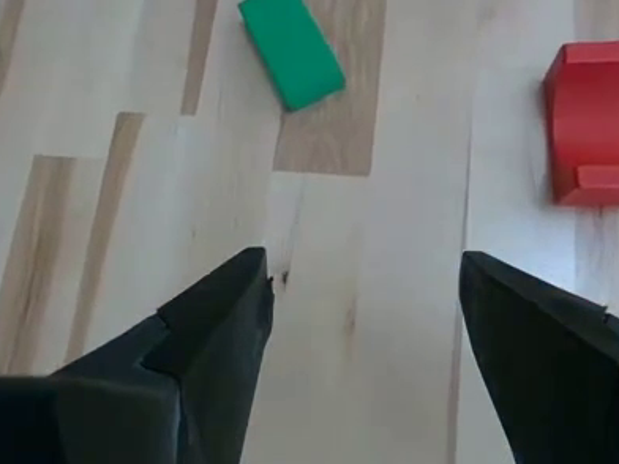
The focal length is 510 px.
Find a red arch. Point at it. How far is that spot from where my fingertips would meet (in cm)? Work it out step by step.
Where the fingertips would meet: at (369, 269), depth ≈ 10.9 cm
Red arch: at (600, 179), depth ≈ 18.6 cm
Ahead = object depth - fingertip depth = 18.6 - 10.9 = 7.7 cm
Right of the fingertips ≈ 9.2 cm
Down from the fingertips ≈ -2.0 cm
Straight-line distance = sqrt(ahead^2 + right^2 + down^2) = sqrt(7.7^2 + 9.2^2 + (-2.0)^2) = 12.2 cm
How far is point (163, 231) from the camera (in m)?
0.243
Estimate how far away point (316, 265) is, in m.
0.226
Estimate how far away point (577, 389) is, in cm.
6.5
